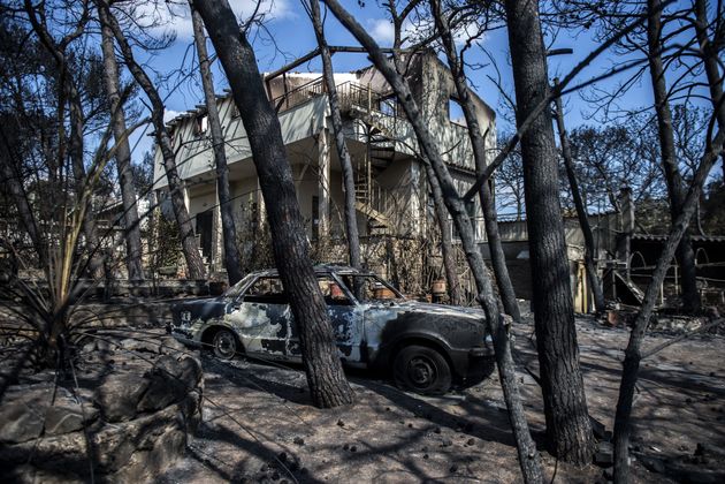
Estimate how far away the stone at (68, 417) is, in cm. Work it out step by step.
Opposite edges: (44, 421), (99, 411)
True size ≈ 35.7 cm
Size in pixels = √((99 - 44)² + (421 - 411)²) = 56 px
Focal length ≈ 520 px
Distance = focal length × true size / size in pixels = 520 × 35.7 / 56 = 331.5 cm
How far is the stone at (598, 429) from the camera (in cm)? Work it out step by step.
Opposite edges: (590, 414), (597, 438)
True size ≈ 22.2 cm
Size in pixels = √((597 - 590)² + (438 - 414)²) = 25 px
Distance = focal length × true size / size in pixels = 520 × 22.2 / 25 = 461.8 cm
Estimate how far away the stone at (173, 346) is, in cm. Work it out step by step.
Opposite edges: (159, 347), (186, 346)
True size ≈ 27.2 cm
Size in pixels = √((186 - 159)² + (347 - 346)²) = 27 px
Distance = focal length × true size / size in pixels = 520 × 27.2 / 27 = 523.9 cm
